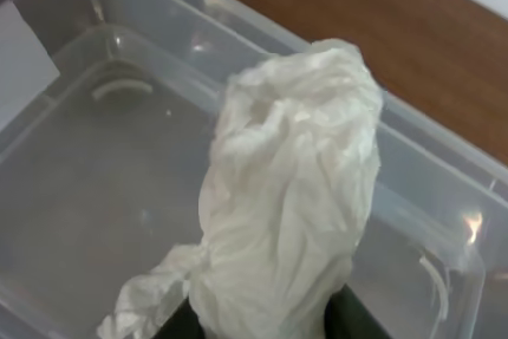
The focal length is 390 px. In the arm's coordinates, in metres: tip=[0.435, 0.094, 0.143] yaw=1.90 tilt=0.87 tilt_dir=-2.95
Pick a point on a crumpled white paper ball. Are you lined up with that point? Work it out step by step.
Crumpled white paper ball: at (292, 188)
Where the gripper would land if lowered straight down: (270, 288)
Gap right in the image ≈ 0.001 m
Gap up in the image ≈ 0.019 m
Image right, in the arm's axes = (cos(yaw), sin(yaw)) = (cos(1.90), sin(1.90)) = (-0.323, 0.946)
Image up, in the arm's axes = (-sin(yaw), cos(yaw)) = (-0.946, -0.323)
Move = gap right × image right + gap up × image up = 0.001 × (-0.323, 0.946) + 0.019 × (-0.946, -0.323) = (-0.018, -0.005) m
Target = tip + move = (0.435, 0.094) + (-0.018, -0.005) = (0.417, 0.089) m
Length of the move = √((-0.018)² + (-0.005)²) = 0.019 m
Lined up (within 0.02 m)? 0.019 < 0.02, so yes
